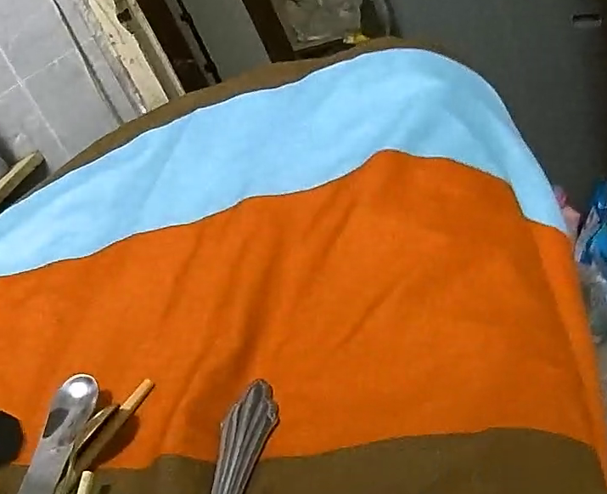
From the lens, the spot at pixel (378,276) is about 19.7 cm away.
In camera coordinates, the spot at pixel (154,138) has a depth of 40.6 cm.
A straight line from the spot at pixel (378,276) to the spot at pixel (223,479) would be 9.5 cm long.
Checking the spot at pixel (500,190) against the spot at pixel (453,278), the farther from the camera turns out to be the spot at pixel (500,190).
